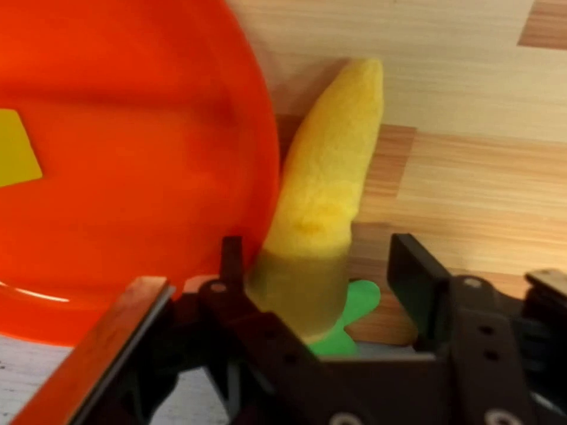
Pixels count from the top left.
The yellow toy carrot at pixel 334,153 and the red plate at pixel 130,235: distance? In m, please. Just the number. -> 0.099
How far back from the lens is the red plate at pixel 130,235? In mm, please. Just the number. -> 189
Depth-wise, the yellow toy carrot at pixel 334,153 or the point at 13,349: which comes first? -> yellow toy carrot at pixel 334,153
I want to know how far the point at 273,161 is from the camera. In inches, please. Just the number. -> 6.3
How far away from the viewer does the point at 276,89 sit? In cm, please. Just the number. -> 16.6
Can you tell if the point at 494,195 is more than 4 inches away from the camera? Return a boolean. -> True
